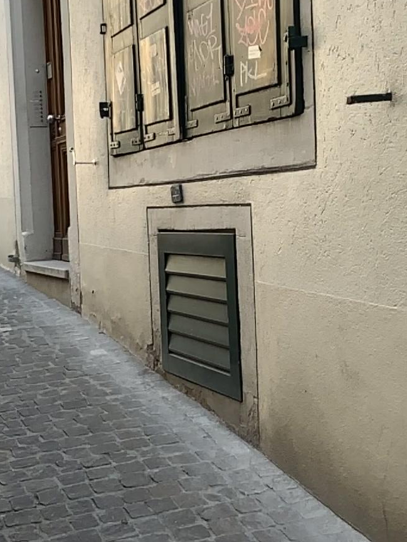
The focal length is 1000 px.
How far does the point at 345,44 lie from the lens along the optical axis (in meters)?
2.82

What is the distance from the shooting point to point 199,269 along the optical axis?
403 cm

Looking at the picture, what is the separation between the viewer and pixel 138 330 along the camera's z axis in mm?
4811

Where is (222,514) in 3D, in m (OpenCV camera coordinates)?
(0.06, 0.73, 3.10)

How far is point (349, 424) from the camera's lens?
2986 millimetres

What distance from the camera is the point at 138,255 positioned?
472 cm

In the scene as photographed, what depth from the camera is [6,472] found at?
11.4 feet

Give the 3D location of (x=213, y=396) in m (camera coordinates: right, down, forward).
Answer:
(0.04, 0.49, 3.97)

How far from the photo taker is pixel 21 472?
3.46 meters

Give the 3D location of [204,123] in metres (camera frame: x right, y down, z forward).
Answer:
(0.00, -0.57, 3.85)

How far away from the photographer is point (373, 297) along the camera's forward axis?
2.79 m

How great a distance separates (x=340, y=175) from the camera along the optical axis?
9.55 feet
